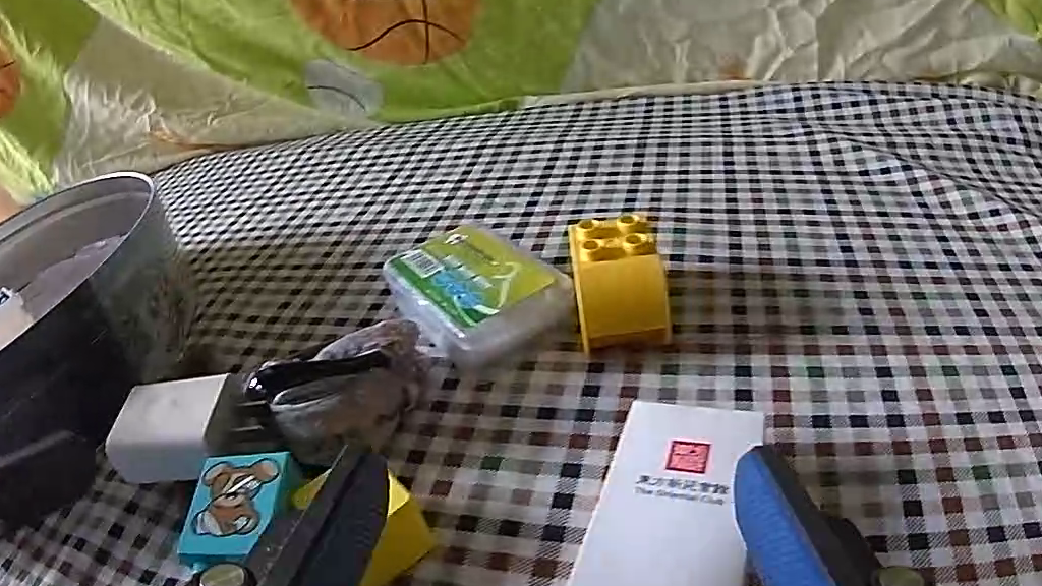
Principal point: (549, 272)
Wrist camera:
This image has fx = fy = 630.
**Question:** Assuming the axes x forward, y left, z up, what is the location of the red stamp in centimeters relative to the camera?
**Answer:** [16.1, -3.5, -4.5]

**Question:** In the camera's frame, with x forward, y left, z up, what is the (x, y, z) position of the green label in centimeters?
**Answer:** [24.1, 3.2, -0.1]

